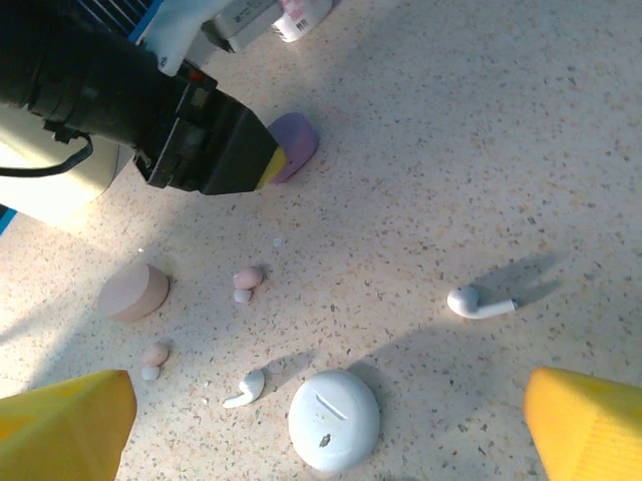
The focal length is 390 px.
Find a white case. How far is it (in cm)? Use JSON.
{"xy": [333, 422], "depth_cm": 19.4}
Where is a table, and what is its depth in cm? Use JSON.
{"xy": [522, 150], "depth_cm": 23.1}
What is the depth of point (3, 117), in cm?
35.8
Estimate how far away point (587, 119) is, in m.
0.220
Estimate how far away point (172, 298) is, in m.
0.318
